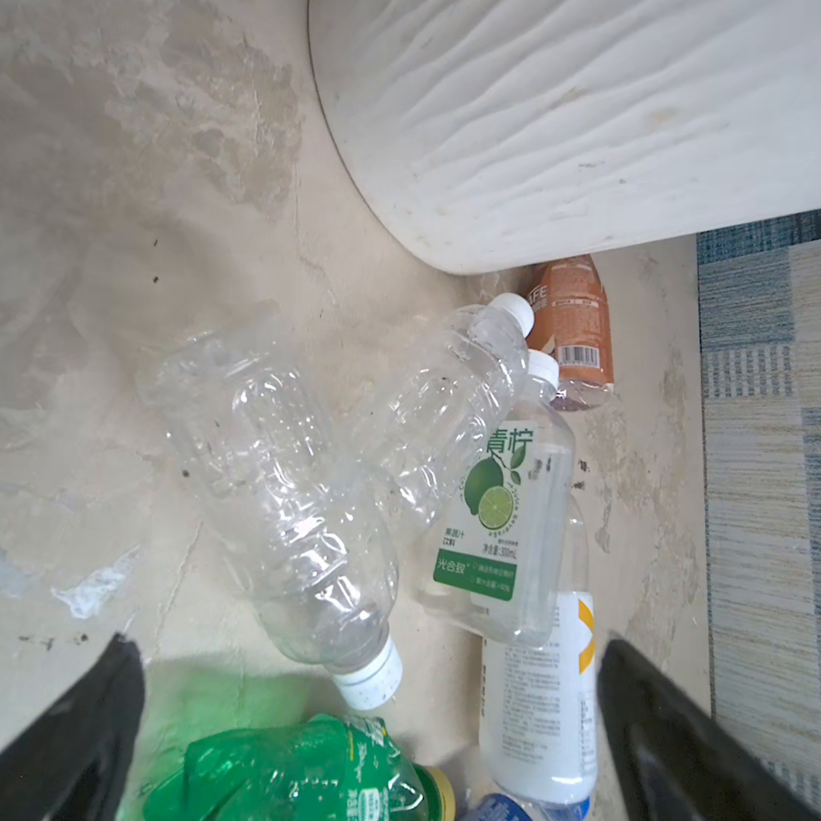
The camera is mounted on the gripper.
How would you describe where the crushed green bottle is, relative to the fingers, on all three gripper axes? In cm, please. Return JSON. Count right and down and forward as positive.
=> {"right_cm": -1.8, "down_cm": 13.9, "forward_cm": 5.2}
